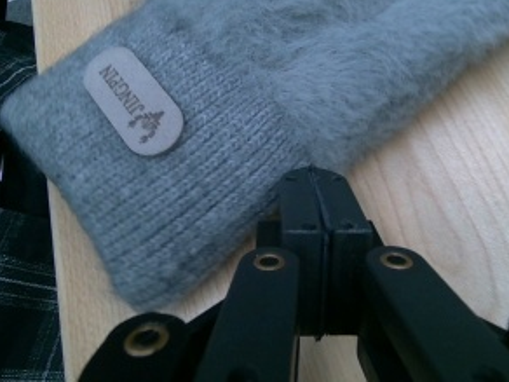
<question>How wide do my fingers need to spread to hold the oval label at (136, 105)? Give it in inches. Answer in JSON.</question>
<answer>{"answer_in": 0.8}</answer>
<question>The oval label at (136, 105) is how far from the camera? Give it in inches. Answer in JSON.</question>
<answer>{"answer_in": 5.0}</answer>
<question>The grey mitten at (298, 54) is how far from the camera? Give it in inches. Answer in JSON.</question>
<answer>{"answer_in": 5.1}</answer>
